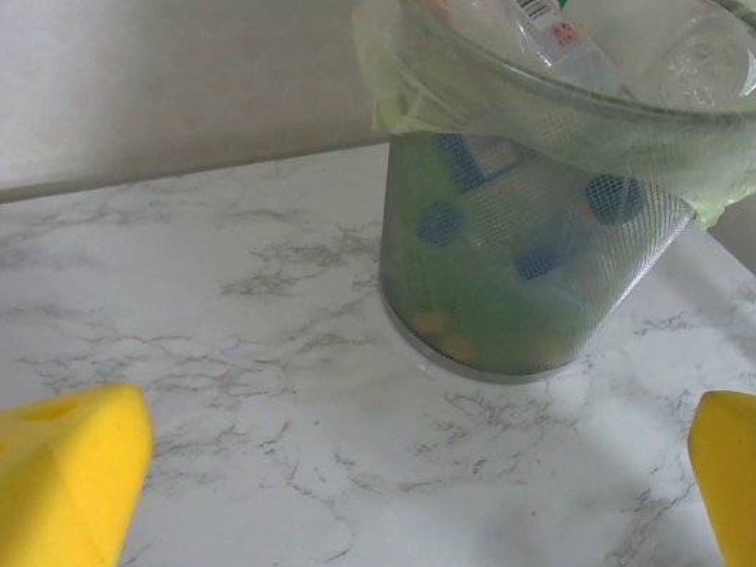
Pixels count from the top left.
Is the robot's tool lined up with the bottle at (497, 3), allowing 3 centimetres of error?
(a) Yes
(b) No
b
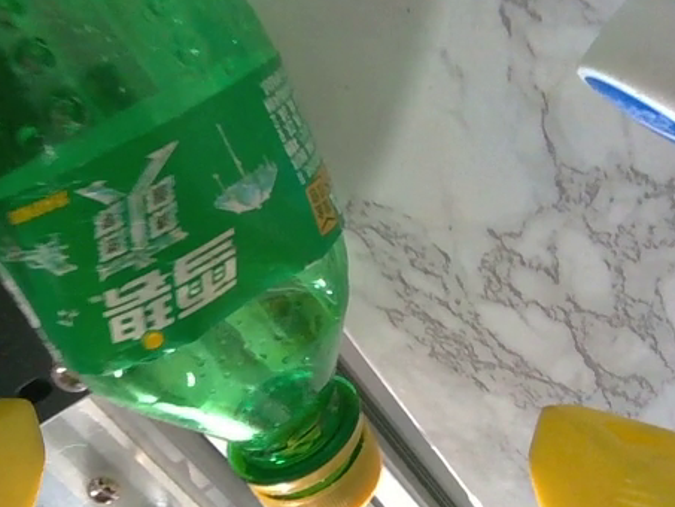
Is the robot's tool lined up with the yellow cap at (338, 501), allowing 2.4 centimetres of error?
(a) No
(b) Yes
a
